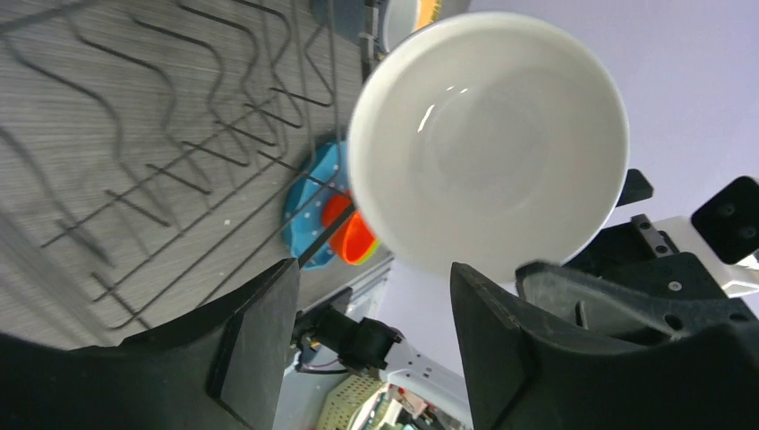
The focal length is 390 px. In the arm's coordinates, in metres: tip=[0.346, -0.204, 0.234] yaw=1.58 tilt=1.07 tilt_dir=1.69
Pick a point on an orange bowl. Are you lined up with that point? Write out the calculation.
Orange bowl: at (344, 244)
Spot straight below the gripper: (53, 123)
Error right in the picture ≈ 0.187 m
Error up in the picture ≈ -0.255 m
Picture right, in the arm's axes = (cos(yaw), sin(yaw)) = (cos(1.58), sin(1.58)) = (-0.009, 1.000)
Picture up, in the arm's axes = (-sin(yaw), cos(yaw)) = (-1.000, -0.009)
Move = error right × picture right + error up × picture up = 0.187 × (-0.009, 1.000) + (-0.255) × (-1.000, -0.009) = (0.253, 0.189) m
Target = tip + move = (0.346, -0.204) + (0.253, 0.189) = (0.599, -0.015) m
Distance to move = √(0.253² + 0.189²) = 0.316 m
Lined up (within 0.02 m)? 0.316 ≥ 0.02, so no
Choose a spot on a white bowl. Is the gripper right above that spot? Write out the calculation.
White bowl: at (489, 143)
Spot straight below the gripper: (53, 123)
Error right in the picture ≈ 0.082 m
Error up in the picture ≈ 0.013 m (as if seen from straight overhead; perspective puts the point's pixel below the landing spot)
Picture right, in the arm's axes = (cos(yaw), sin(yaw)) = (cos(1.58), sin(1.58)) = (-0.009, 1.000)
Picture up, in the arm's axes = (-sin(yaw), cos(yaw)) = (-1.000, -0.009)
Move = error right × picture right + error up × picture up = 0.082 × (-0.009, 1.000) + 0.013 × (-1.000, -0.009) = (-0.014, 0.082) m
Target = tip + move = (0.346, -0.204) + (-0.014, 0.082) = (0.332, -0.122) m
Distance to move = √((-0.014)² + 0.082²) = 0.083 m
Lined up (within 0.02 m)? 0.083 ≥ 0.02, so no
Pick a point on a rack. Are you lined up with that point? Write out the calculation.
Rack: at (177, 100)
Spot straight below the gripper: (53, 123)
Error right in the picture ≈ 0.079 m
Error up in the picture ≈ -0.022 m (as if seen from straight overhead; perspective puts the point's pixel above the landing spot)
Picture right, in the arm's axes = (cos(yaw), sin(yaw)) = (cos(1.58), sin(1.58)) = (-0.009, 1.000)
Picture up, in the arm's axes = (-sin(yaw), cos(yaw)) = (-1.000, -0.009)
Move = error right × picture right + error up × picture up = 0.079 × (-0.009, 1.000) + (-0.022) × (-1.000, -0.009) = (0.021, 0.079) m
Target = tip + move = (0.346, -0.204) + (0.021, 0.079) = (0.367, -0.125) m
Distance to move = √(0.021² + 0.079²) = 0.082 m
Lined up (within 0.02 m)? 0.082 ≥ 0.02, so no
